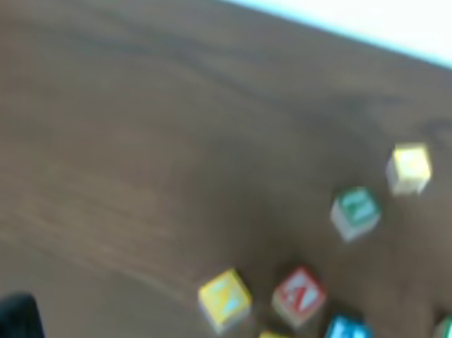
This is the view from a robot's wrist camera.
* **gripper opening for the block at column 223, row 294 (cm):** 3.5
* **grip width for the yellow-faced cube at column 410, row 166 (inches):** 1.5
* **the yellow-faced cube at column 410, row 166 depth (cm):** 46.9
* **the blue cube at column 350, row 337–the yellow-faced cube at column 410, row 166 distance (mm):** 167
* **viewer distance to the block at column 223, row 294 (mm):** 385
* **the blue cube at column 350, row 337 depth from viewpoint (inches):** 14.8
